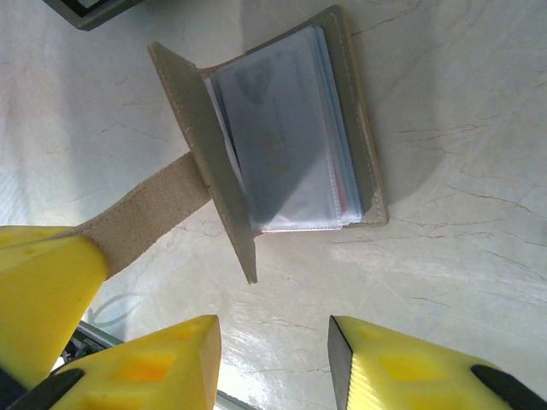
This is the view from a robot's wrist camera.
nearer the camera, the surface at column 17, row 71 or the surface at column 331, row 169 = The surface at column 331, row 169.
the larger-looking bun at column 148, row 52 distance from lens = Not in this picture.
the surface at column 484, row 99 distance from viewpoint = 133 millimeters.
pixel of the card holder = column 218, row 184
